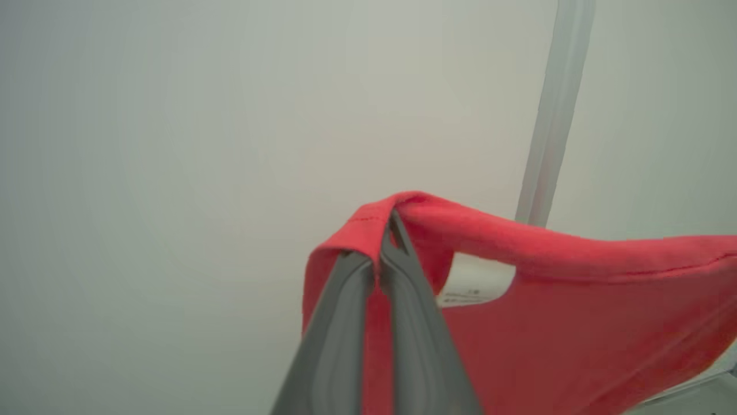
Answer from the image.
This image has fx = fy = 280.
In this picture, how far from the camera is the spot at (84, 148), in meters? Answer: 0.293m.
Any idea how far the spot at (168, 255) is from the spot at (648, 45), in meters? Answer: 0.747m.
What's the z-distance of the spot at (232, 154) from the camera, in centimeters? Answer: 32.8cm.
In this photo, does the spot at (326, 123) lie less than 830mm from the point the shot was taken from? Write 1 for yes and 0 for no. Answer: 1
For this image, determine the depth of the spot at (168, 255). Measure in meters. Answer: 0.342m.
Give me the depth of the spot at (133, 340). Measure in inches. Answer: 14.2in.
